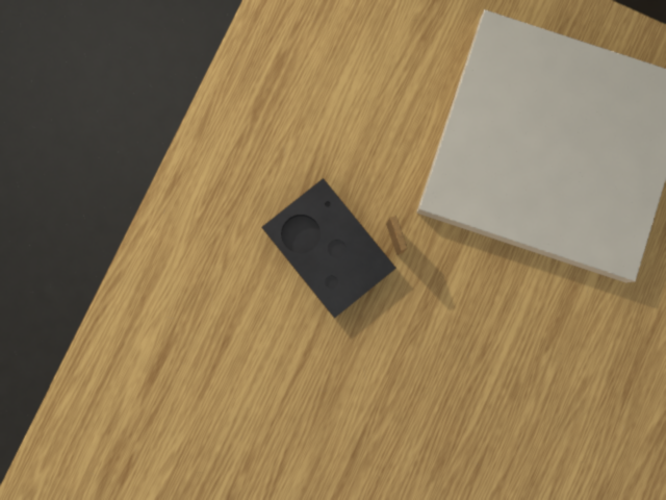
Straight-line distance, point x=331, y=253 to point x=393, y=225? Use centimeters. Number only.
8
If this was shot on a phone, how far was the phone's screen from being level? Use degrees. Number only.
5
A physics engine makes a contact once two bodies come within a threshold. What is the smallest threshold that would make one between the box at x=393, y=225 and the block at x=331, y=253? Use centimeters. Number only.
1
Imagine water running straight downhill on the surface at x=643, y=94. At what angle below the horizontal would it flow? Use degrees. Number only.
0
